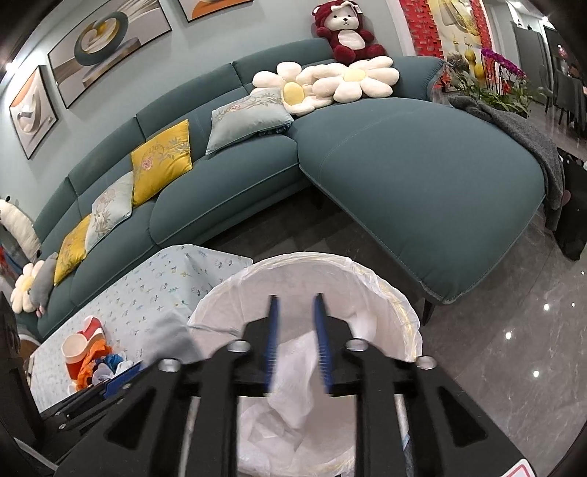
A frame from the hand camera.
point x=197, y=365 depth estimate: 0.07 metres
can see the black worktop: Nope
farther from lens, point x=205, y=313 or the worktop seen at x=158, y=294: The worktop seen at x=158, y=294
point x=404, y=344 depth value: 0.17 metres
